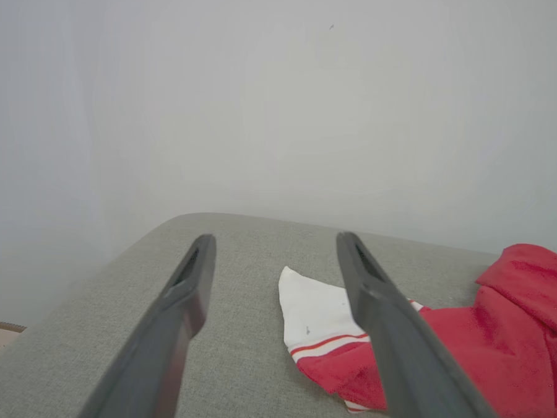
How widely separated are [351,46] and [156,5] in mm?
398

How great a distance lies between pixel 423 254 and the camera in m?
0.451

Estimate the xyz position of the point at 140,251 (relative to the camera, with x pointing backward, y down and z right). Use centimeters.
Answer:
(-45.6, 6.3, -20.6)

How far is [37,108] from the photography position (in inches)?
24.87

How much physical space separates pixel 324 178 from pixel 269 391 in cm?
46.7

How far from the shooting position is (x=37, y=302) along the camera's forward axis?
0.742 meters

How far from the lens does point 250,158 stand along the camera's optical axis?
0.673m

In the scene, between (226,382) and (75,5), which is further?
(75,5)

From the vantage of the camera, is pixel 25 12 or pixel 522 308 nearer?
pixel 522 308

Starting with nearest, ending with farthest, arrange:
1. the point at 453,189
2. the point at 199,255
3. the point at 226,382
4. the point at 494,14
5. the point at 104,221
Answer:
the point at 199,255 → the point at 226,382 → the point at 494,14 → the point at 453,189 → the point at 104,221

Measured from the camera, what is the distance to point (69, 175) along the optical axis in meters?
0.746

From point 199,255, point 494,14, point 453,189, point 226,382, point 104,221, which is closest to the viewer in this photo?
point 199,255

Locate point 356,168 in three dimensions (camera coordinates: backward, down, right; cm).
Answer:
(-63.5, -8.5, 16.2)

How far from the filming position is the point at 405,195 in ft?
2.101

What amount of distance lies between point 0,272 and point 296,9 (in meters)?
0.813

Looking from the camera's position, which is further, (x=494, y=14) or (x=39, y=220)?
(x=39, y=220)

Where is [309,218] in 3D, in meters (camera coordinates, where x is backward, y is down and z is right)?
(-0.699, 0.023, 0.071)

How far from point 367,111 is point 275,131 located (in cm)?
18.8

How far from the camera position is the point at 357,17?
1.727 ft

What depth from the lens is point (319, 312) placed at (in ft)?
1.019

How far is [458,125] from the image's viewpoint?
567 millimetres

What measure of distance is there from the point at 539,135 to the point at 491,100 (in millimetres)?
117

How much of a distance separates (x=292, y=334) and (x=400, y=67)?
504mm
